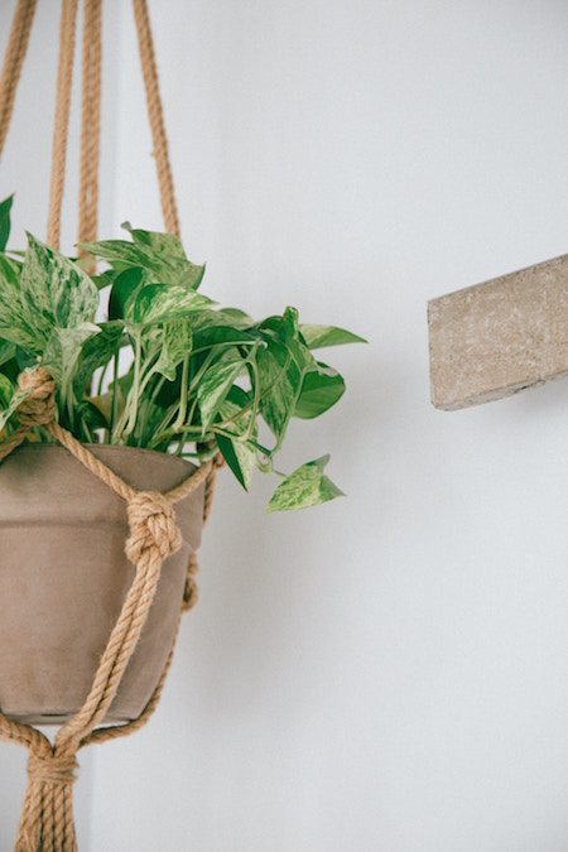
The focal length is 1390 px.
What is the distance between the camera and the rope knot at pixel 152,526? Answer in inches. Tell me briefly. The camera is separated from the rope knot at pixel 152,526 by 31.3 inches.
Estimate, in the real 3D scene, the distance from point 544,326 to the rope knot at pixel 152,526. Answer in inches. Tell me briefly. The 3D distance between point 544,326 and the rope knot at pixel 152,526 comes to 10.1 inches.
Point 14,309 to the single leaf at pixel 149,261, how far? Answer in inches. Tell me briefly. Measured point to point, point 14,309 and the single leaf at pixel 149,261 are 3.4 inches apart.
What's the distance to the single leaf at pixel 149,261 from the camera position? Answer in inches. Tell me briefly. In this image, the depth of the single leaf at pixel 149,261 is roughly 32.4 inches.
